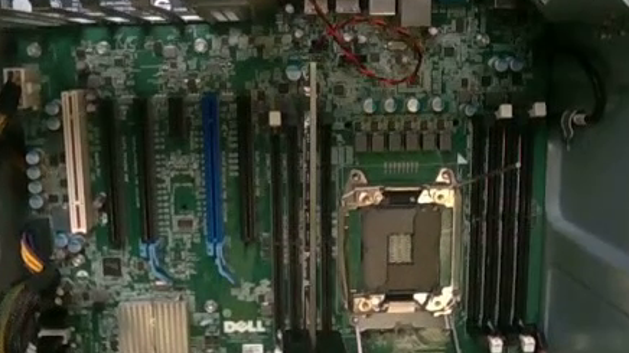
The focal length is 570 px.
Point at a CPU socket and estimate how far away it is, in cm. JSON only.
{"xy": [404, 283], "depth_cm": 36.2}
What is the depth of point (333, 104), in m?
0.348
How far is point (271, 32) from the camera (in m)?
0.343
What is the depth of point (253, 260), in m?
0.361
